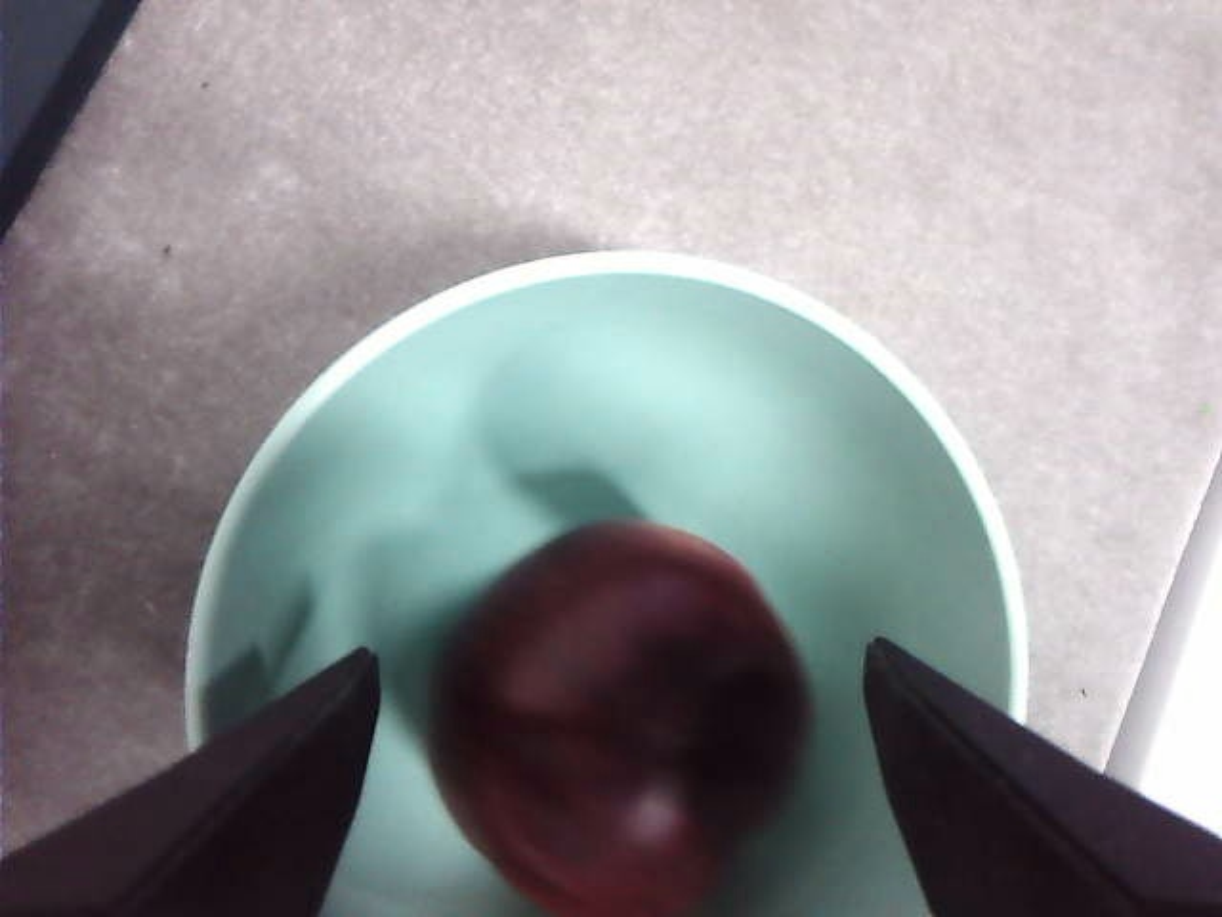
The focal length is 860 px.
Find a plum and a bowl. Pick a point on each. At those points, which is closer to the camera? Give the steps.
Plum: at (617, 725), depth ≈ 11.9 cm
Bowl: at (548, 396), depth ≈ 16.4 cm
Depths: 11.9 < 16.4
Answer: plum
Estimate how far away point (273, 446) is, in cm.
12.0
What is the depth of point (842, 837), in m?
0.147
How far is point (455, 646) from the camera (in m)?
0.140
